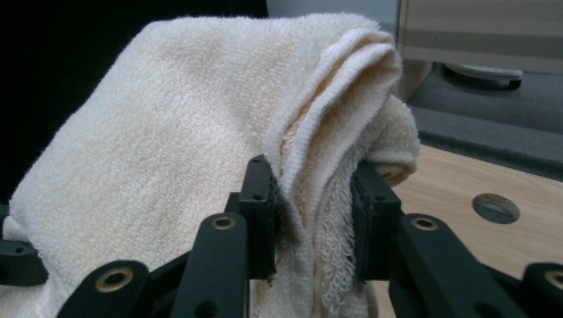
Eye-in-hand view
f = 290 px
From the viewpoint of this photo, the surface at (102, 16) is 0.932 m away.
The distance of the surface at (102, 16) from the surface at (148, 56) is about 1.054 m.
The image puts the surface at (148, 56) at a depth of 0.120 m.
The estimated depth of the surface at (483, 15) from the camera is 1.082 m.
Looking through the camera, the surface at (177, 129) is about 0.106 m away.
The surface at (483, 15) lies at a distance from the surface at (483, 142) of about 0.524 m.
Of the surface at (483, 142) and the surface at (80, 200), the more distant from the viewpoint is the surface at (483, 142).
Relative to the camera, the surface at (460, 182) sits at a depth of 0.400 m.
